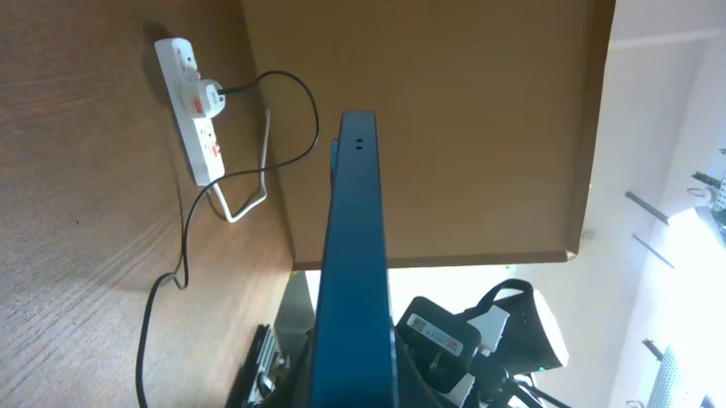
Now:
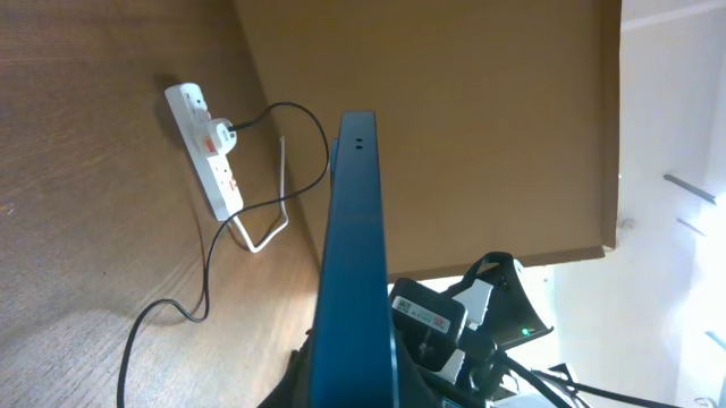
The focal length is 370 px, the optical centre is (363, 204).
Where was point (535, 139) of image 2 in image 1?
[517, 142]
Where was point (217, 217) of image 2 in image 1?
[197, 181]
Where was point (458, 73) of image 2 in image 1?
[452, 67]
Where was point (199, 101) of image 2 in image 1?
[189, 59]
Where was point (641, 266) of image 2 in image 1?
[595, 276]
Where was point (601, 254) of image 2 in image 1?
[564, 259]
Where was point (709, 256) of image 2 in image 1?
[656, 272]
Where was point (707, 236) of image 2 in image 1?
[657, 253]
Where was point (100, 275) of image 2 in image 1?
[73, 224]
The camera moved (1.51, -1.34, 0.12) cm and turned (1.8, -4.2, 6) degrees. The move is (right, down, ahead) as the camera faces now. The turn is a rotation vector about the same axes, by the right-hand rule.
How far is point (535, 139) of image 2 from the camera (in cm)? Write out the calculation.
Same point in image 1: (517, 142)
Lens distortion: small
Without the rotation = (517, 142) rotated by (-1.8, 4.2, -6) degrees = (542, 134)
Shift in x = 542 - 535 = 7 px, too small to triangulate
Depth by eye ≈ 86.9 cm
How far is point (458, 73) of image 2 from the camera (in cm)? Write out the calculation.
Same point in image 1: (452, 67)
Lens distortion: small
Without the rotation = (452, 67) rotated by (-1.8, 4.2, -6) degrees = (466, 68)
Shift in x = 466 - 458 = 8 px, too small to triangulate
Depth by eye ≈ 83.1 cm
